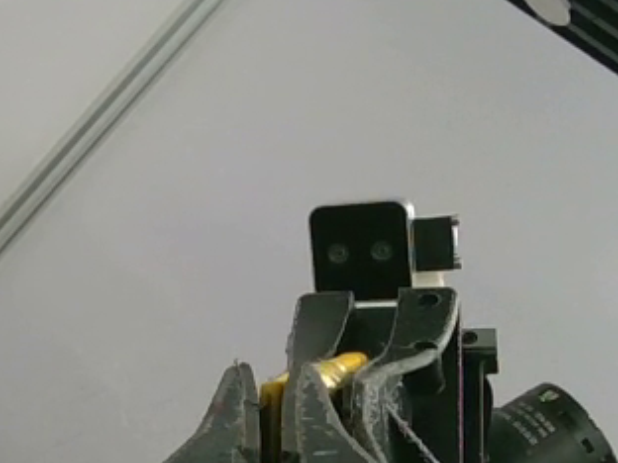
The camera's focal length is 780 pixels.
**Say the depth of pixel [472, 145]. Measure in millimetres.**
About 870 mm.

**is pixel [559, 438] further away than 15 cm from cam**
Yes.

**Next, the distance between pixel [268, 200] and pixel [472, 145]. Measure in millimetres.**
About 235 mm.

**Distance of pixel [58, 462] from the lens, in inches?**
About 33.5 in.

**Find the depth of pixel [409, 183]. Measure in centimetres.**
About 87.1 cm.

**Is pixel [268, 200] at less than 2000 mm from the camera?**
Yes.

